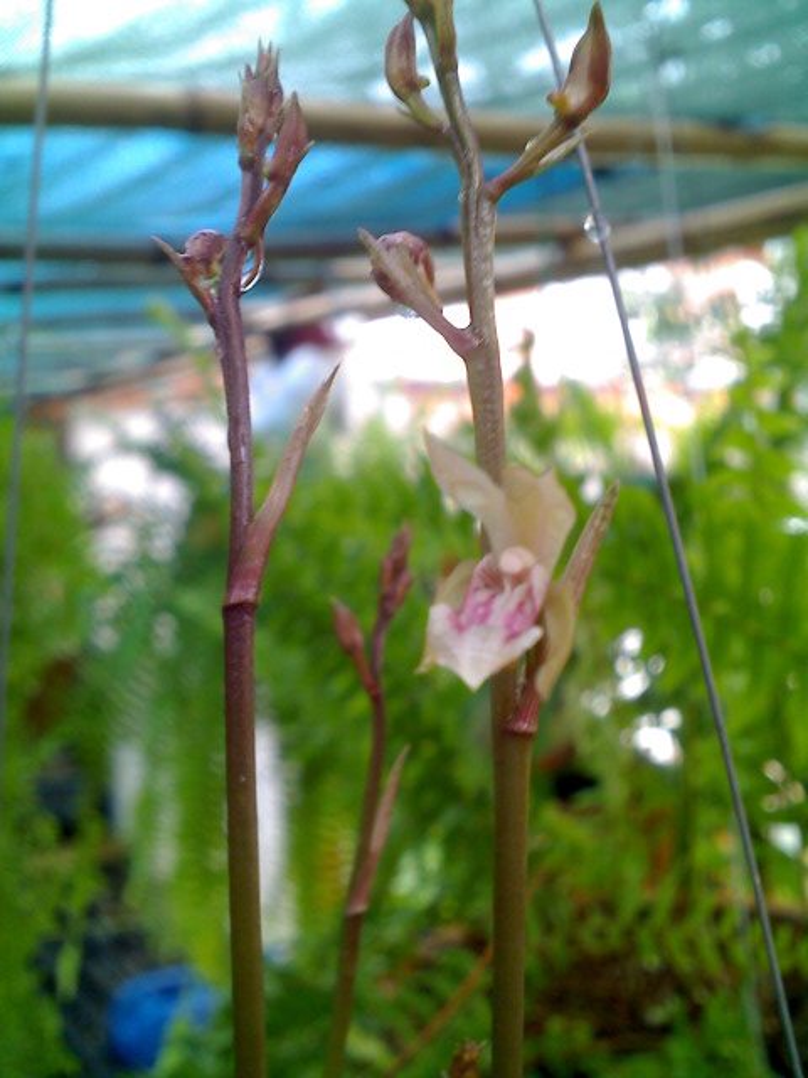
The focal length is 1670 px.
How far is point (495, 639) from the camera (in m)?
0.219
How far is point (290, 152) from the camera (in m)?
0.244
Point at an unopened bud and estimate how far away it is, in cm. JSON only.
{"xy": [280, 169], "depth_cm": 24.3}
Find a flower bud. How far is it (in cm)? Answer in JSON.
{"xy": [258, 106], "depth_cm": 24.6}
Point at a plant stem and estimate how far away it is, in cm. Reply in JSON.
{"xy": [504, 688], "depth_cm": 23.4}
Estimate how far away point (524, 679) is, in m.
0.234
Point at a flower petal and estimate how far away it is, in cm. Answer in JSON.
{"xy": [487, 619], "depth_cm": 22.3}
